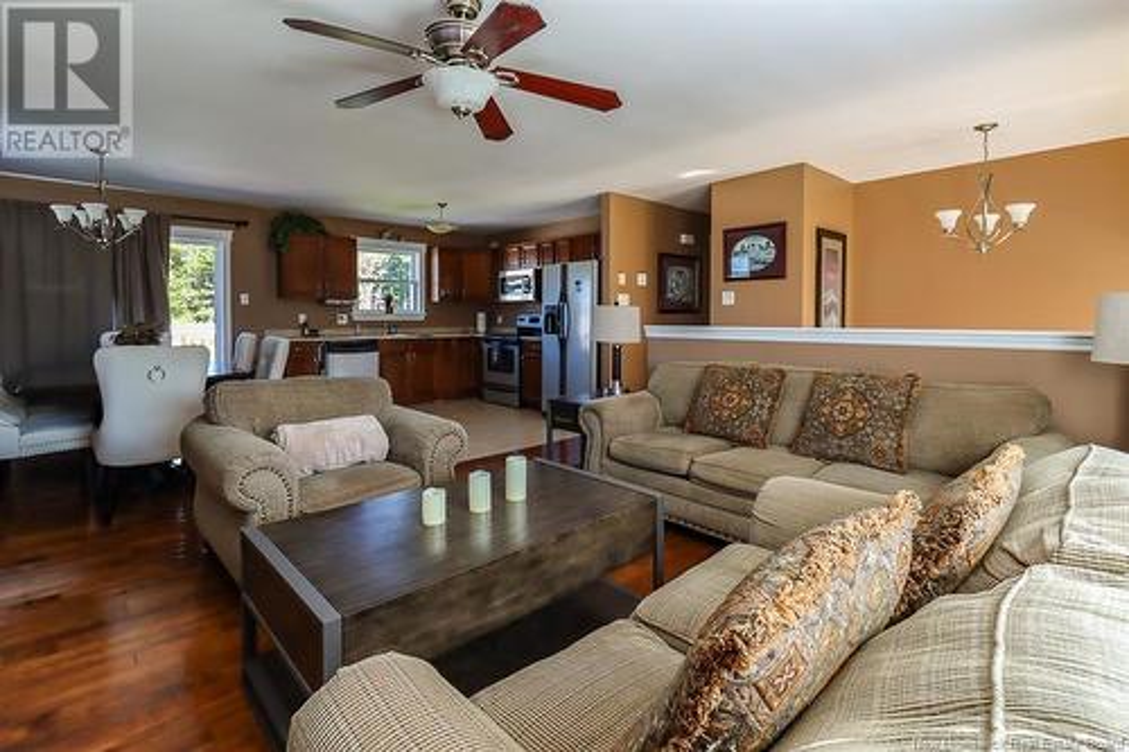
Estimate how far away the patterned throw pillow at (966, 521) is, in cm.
105.6
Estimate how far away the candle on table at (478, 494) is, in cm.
197.7
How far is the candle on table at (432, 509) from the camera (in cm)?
185.9
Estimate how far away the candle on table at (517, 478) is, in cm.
211.9
